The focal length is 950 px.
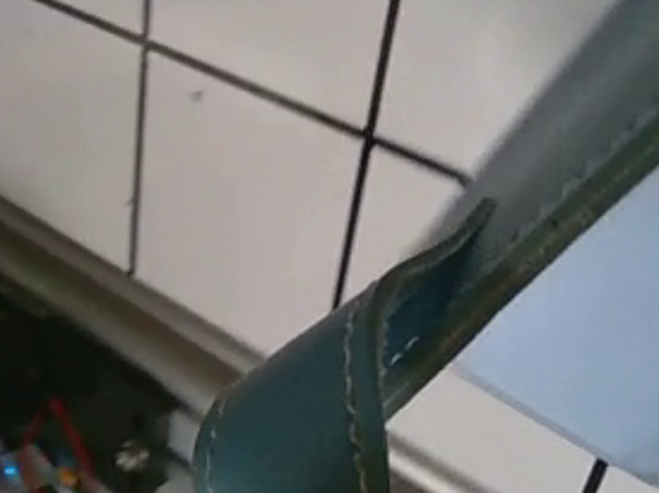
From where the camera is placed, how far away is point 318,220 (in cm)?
32.0

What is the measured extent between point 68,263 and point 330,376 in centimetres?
35.3

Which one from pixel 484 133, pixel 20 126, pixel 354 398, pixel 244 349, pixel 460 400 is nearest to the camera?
pixel 354 398

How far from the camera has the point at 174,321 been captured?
1.250 feet

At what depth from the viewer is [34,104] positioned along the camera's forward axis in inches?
15.59

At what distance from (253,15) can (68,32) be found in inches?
3.80

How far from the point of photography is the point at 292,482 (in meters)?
0.083

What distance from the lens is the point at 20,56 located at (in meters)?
0.392

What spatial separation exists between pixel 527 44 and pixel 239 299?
15.1cm

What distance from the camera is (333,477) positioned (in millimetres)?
82

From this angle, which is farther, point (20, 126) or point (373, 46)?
point (20, 126)

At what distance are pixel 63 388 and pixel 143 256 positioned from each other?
0.296ft

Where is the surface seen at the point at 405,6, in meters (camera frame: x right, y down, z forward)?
(0.021, -0.068, 0.275)

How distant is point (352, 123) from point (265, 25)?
4.4 cm

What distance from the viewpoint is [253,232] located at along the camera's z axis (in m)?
0.341

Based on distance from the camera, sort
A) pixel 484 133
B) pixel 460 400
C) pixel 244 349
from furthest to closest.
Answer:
pixel 244 349
pixel 460 400
pixel 484 133

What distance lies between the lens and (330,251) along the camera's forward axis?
321mm

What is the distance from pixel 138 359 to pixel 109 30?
13.7cm

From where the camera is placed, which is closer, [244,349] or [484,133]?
[484,133]

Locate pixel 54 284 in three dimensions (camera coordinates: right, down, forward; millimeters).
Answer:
(-124, 17, 422)

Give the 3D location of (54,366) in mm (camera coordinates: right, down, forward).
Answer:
(-127, 55, 429)

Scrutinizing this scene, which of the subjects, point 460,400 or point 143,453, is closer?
point 460,400

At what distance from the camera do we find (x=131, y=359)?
406 millimetres
